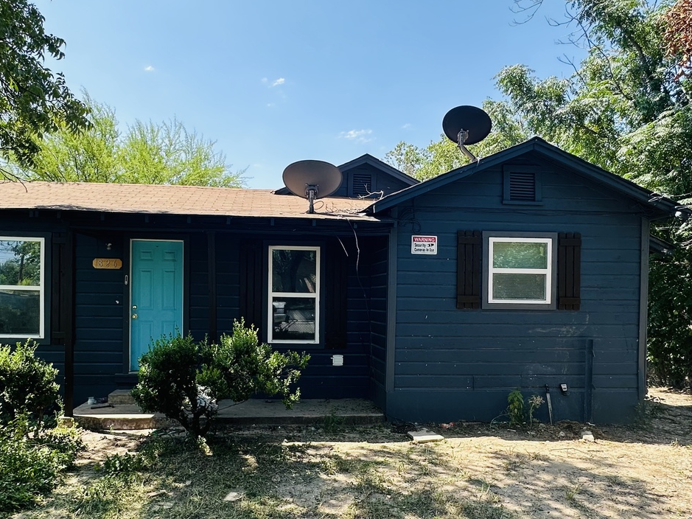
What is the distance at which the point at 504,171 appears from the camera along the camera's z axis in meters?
6.61

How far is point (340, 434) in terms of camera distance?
214 inches

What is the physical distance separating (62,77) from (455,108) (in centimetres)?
544

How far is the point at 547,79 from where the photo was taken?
46.5 ft

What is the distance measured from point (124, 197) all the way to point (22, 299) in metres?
2.14

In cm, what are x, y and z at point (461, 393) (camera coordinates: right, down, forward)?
(153, 185, 625)

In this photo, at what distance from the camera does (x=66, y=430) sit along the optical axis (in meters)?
4.71

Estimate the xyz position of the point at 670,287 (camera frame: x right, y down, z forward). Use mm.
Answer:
(5993, 591, 9302)

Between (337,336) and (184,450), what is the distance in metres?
3.01

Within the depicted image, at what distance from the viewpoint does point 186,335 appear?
258 inches

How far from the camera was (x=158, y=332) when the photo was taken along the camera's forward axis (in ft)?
21.4

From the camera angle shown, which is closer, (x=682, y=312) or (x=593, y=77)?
(x=682, y=312)

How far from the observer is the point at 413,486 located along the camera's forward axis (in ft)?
12.7

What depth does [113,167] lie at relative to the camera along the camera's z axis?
19.4m

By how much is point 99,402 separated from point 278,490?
349 cm

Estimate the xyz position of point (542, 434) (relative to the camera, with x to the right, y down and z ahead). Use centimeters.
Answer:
(245, 225, 592)

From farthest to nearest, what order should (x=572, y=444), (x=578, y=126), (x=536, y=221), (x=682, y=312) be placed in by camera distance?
(x=578, y=126), (x=682, y=312), (x=536, y=221), (x=572, y=444)

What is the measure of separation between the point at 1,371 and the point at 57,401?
830 millimetres

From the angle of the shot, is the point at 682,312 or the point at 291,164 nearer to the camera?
the point at 291,164

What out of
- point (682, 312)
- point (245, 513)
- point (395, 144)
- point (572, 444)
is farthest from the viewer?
point (395, 144)

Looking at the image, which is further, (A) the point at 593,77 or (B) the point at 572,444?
(A) the point at 593,77

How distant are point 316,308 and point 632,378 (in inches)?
178

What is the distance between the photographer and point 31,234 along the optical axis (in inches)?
237
